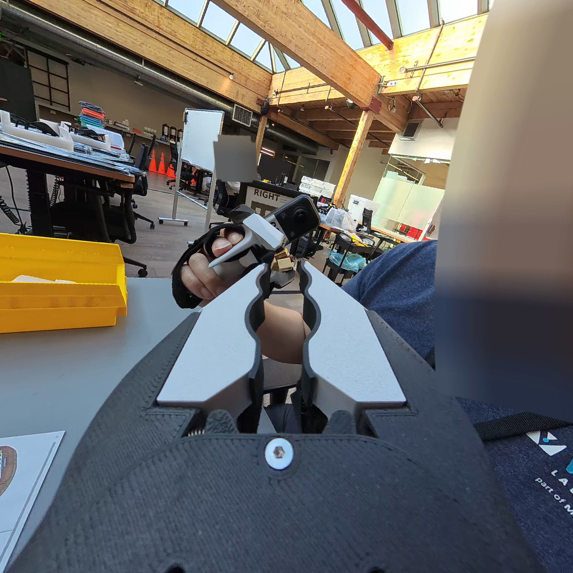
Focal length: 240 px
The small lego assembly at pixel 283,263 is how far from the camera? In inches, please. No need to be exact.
It's roughly 6 in from the lens.
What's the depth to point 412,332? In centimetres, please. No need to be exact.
About 30 cm from the camera.
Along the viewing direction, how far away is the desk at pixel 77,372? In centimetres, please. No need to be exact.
Approximately 38 cm.
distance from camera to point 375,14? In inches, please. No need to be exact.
Depth: 183 in.
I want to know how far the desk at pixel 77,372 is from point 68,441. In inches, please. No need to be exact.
About 5 in.
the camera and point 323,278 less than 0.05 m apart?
no
